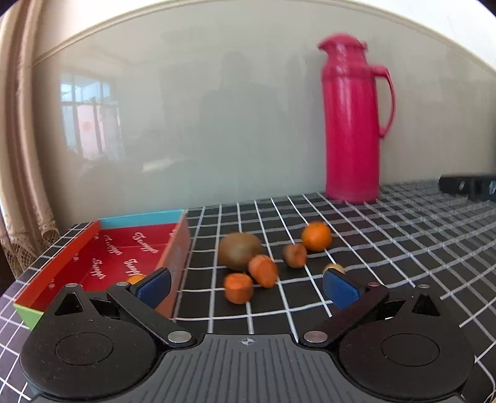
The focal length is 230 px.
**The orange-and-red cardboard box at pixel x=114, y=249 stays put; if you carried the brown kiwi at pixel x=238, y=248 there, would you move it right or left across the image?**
Left

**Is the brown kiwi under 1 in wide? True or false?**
False

